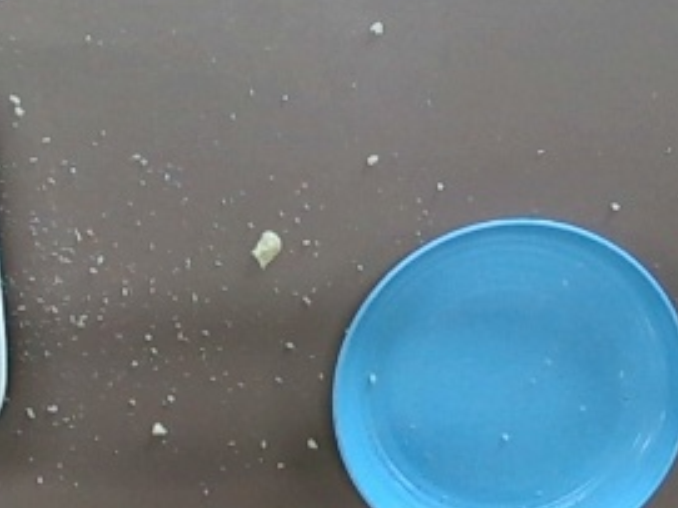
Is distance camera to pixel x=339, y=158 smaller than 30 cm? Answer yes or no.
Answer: No
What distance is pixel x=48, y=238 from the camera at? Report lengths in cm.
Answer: 53.1 cm
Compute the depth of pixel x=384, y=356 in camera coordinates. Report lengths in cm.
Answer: 54.1 cm
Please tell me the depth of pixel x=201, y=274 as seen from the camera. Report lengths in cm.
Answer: 53.8 cm
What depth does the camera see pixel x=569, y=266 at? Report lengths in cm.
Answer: 53.5 cm
